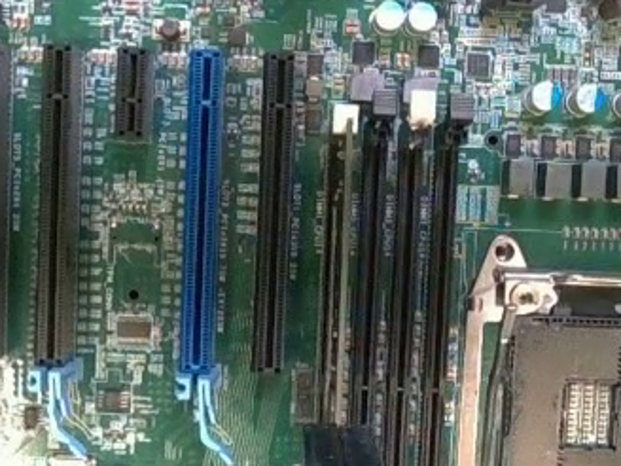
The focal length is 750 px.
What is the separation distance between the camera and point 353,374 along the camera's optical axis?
215mm

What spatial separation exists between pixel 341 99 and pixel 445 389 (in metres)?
0.089

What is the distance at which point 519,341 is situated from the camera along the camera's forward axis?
219 mm

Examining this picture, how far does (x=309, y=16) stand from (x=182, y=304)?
8.9cm

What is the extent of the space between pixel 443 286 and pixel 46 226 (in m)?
0.113

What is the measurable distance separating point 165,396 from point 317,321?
4.9 centimetres

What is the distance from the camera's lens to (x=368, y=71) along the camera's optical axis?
213 mm

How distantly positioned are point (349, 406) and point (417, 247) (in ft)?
0.163

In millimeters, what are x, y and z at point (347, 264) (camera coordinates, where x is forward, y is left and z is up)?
(213, -10, -9)

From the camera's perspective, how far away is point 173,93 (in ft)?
0.693

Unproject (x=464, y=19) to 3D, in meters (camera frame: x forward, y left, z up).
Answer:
(0.216, -0.044, 0.061)

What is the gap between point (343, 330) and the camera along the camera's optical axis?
0.214 metres

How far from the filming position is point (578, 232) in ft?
0.722

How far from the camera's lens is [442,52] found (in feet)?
0.708

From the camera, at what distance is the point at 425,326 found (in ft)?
0.711

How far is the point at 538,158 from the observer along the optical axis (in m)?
0.218

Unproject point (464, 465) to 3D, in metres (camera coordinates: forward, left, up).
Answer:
(0.219, -0.045, -0.068)

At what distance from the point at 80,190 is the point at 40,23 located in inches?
1.91
